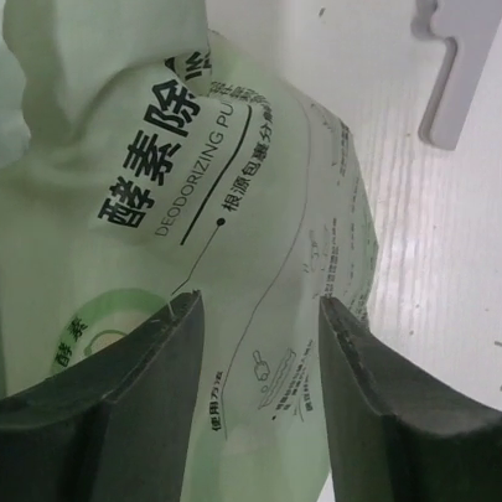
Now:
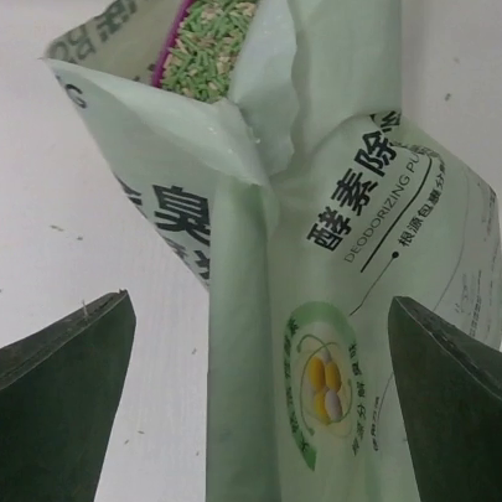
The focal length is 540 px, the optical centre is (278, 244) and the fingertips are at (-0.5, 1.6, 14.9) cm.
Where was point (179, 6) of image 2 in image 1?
out of view
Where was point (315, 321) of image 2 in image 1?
[115, 313]
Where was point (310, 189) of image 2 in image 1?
[92, 158]
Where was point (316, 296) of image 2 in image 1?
[119, 282]
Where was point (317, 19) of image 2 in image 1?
out of view
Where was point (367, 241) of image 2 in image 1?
[181, 210]
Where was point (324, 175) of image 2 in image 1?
[108, 140]
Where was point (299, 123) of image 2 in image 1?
[44, 87]
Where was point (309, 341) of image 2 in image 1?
[105, 338]
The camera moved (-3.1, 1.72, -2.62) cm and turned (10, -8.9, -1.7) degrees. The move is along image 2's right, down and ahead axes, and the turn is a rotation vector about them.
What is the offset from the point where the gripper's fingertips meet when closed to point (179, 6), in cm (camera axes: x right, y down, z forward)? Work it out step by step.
Same point in image 1: out of view, so can't triangulate
Depth by eye ≈ 16.8 cm
Right of the camera = (x - centre x) × depth / focal length = (179 - 278) × 16.8 / 540 = -3.1 cm
Down from the camera = (y - centre y) × depth / focal length = (6 - 244) × 16.8 / 540 = -7.4 cm
Offset = (right, down, depth) - fingertips = (-3.1, -7.4, 16.8) - (-0.5, 1.6, 14.9) = (-2.6, -9.0, 1.9) cm
Would the fingertips close on that exact spot? no
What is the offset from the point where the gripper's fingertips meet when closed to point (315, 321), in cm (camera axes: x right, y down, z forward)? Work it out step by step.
Same point in image 1: (115, 313)
Lens distortion: small
Without the rotation = (115, 313) rotated by (-10, 8.9, 1.7) degrees = (196, 404)
Disparity in x = 196 - 315 = -119 px
Pixels from centre = 196 - 278 = -82 px
Depth = (focal length × move right - pixels from centre × move ahead) / disparity = (540 × (-3.1) - (-82) × (-2.62)) / (-119) = (-1674 - 214.84) / (-119) = -1888.84 / (-119) = 15.9 cm
Right of the camera = (x - centre x) × depth / focal length = (315 - 278) × 15.9 / 540 = 1.1 cm
Down from the camera = (y - centre y) × depth / focal length = (321 - 244) × 15.9 / 540 = 2.3 cm
Offset = (right, down, depth) - fingertips = (1.1, 2.3, 15.9) - (-0.5, 1.6, 14.9) = (1.6, 0.7, 1.0) cm
Would the fingertips close on that exact spot? maybe
